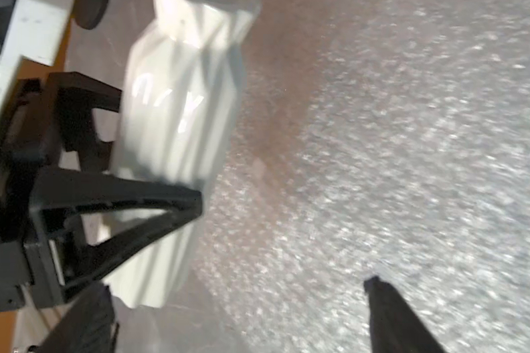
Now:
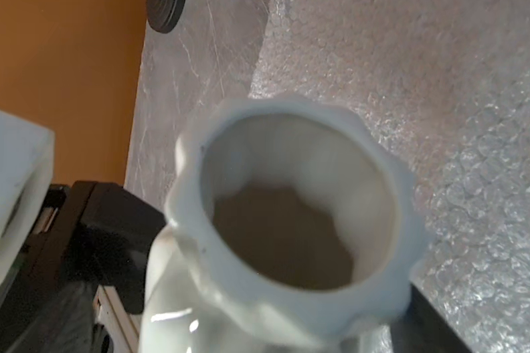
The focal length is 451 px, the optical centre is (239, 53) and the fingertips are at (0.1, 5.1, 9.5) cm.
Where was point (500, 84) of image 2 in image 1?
[344, 43]
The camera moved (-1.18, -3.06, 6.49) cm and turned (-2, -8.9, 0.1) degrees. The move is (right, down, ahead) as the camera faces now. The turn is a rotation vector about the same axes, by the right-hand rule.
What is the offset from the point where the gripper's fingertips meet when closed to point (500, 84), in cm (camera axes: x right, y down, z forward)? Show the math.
In image 1: (344, 43)
Lens distortion: small
Corrected for the turn = (344, 43) rotated by (2, 8.9, -0.1) degrees = (421, 26)
Shift in x = 421 - 500 = -79 px
Pixels from centre = 421 - 239 = 182 px
Depth = (focal length * move right - pixels from centre * move ahead) / shift = (451 * (-1.18) - 182 * 6.49) / (-79) = (-532.18 - 1181.18) / (-79) = -1713.36 / (-79) = 21.7 cm
Right of the camera = (x - centre x) * depth / focal length = (500 - 239) * 21.7 / 451 = 12.6 cm
Down from the camera = (y - centre y) * depth / focal length = (84 - 53) * 21.7 / 451 = 1.5 cm
From the fingertips = (right, down, depth) - fingertips = (12.6, 1.5, 21.7) - (0.1, 5.1, 9.5) = (12.5, -3.6, 12.2) cm
If I closed now, would that point be between the fingertips? no
